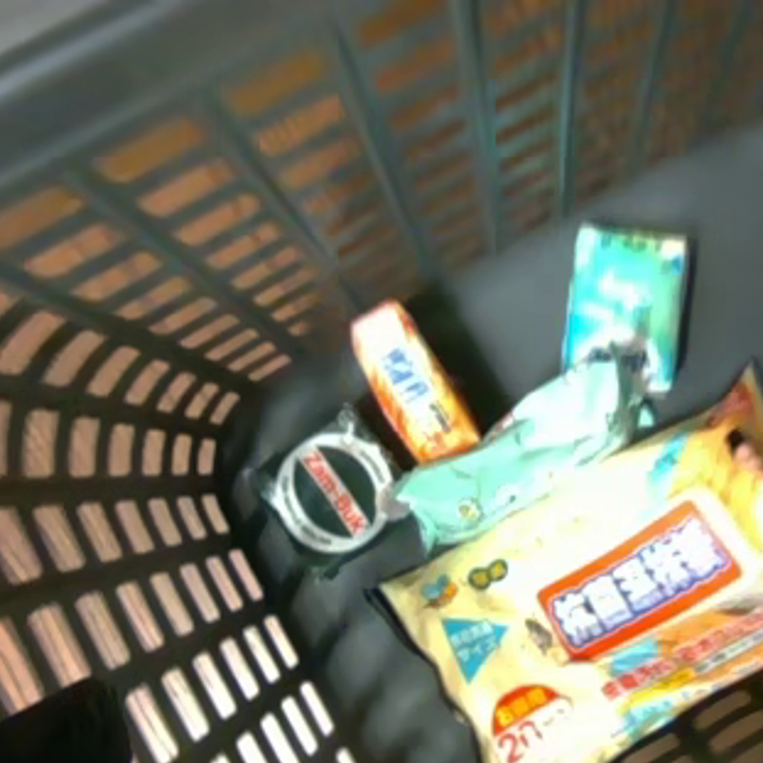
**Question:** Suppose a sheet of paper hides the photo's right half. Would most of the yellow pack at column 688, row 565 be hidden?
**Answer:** Yes.

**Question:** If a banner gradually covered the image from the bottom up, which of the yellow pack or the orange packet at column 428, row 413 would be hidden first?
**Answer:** The yellow pack.

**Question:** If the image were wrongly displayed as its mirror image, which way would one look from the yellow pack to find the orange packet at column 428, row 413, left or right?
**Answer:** Right.

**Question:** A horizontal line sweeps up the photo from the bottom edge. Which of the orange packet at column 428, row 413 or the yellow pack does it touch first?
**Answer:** The yellow pack.

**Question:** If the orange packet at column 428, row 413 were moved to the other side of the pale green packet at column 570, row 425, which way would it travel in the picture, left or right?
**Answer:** Right.

